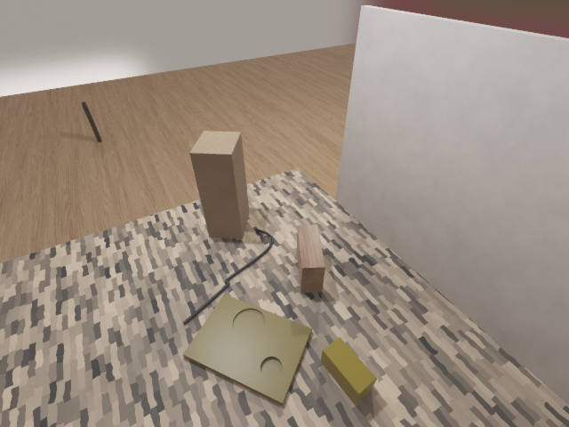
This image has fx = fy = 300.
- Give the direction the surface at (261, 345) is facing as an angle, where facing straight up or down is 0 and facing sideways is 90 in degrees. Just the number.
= 0
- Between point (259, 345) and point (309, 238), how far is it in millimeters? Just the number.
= 201
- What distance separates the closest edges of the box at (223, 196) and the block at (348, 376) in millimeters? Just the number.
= 297
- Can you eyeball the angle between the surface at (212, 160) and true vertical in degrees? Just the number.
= 0
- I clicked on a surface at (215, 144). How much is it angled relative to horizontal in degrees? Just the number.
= 0
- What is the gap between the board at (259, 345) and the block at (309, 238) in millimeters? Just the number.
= 62
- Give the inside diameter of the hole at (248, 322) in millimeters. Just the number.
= 54
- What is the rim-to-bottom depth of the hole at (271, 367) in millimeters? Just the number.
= 6
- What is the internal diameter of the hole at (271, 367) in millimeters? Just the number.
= 32
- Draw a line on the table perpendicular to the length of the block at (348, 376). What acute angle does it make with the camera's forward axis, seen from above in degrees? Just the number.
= 54
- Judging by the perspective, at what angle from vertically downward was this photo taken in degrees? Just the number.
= 49
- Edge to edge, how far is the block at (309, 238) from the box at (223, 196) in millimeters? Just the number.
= 121
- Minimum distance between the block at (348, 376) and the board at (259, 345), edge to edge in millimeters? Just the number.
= 29
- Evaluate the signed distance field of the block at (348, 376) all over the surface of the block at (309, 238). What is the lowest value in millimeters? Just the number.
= 106
